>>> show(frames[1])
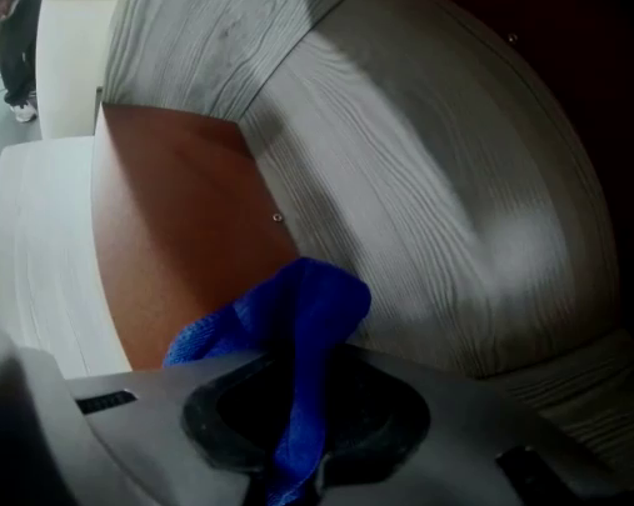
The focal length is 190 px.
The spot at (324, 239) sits 14.6 centimetres from the camera.
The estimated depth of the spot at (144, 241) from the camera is 8.2 centimetres.
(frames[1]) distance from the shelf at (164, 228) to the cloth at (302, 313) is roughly 9.4 centimetres
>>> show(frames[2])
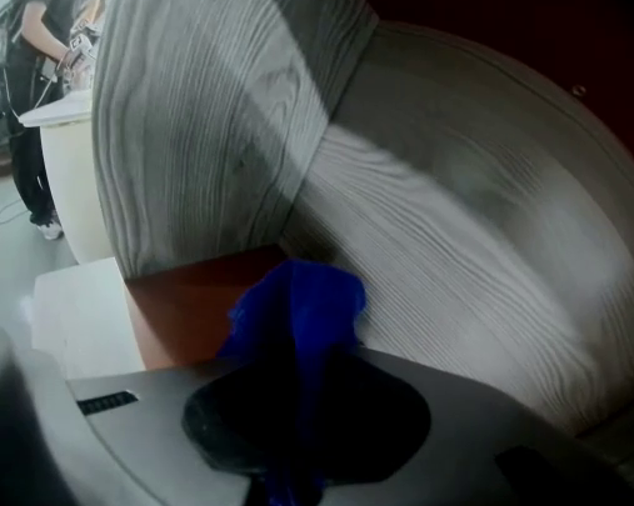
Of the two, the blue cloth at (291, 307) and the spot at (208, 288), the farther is the spot at (208, 288).
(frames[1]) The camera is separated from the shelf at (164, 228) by 9.1 centimetres.
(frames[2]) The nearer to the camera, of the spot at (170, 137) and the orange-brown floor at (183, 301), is the spot at (170, 137).
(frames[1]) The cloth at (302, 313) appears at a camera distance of 9.6 centimetres.
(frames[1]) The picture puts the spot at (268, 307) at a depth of 9.9 centimetres.
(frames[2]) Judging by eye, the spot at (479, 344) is 8.8 centimetres from the camera.
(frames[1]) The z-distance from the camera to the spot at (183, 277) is 9.0 centimetres.
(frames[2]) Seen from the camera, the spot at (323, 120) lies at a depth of 11.4 centimetres.
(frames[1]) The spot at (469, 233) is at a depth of 9.1 centimetres.
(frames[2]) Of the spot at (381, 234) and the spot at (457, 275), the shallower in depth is the spot at (457, 275).
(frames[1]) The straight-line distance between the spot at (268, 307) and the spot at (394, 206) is 9.6 centimetres.
